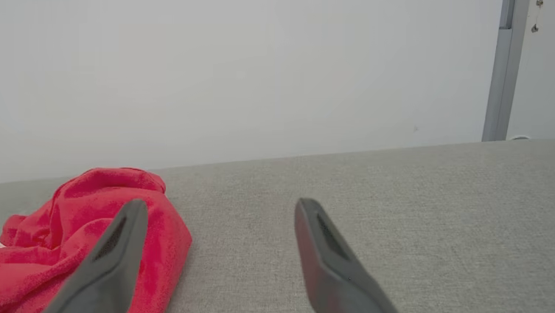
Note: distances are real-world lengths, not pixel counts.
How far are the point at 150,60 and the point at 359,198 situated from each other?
40.3cm

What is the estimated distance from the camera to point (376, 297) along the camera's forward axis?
0.249 ft

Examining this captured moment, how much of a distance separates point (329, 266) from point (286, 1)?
20.83 inches

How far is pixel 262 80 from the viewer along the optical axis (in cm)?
60.0

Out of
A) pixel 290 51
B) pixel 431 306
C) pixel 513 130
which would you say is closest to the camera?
pixel 431 306

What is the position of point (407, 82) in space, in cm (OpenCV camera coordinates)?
(19.9, -11.5, 60.8)

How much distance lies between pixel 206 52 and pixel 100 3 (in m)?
0.18

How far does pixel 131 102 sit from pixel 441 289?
1.734 ft

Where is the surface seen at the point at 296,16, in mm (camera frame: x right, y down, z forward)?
(28, -210, 559)

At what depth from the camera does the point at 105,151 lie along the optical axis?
652mm

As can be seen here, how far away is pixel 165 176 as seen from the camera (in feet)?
1.51

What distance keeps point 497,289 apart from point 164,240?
228 millimetres

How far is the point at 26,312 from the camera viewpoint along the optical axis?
0.20 meters

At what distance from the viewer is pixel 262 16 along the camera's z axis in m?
0.56

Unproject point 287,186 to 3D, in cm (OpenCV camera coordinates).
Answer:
(1.0, 3.3, 40.6)

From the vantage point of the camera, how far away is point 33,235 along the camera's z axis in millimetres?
288

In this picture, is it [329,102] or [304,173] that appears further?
[329,102]

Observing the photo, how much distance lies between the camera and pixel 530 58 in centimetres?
66.2

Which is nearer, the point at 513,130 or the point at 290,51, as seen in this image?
the point at 290,51

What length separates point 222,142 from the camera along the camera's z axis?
0.65 m

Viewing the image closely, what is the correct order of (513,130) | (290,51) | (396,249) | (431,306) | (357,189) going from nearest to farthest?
(431,306) < (396,249) < (357,189) < (290,51) < (513,130)

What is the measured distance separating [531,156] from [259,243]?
0.31 metres
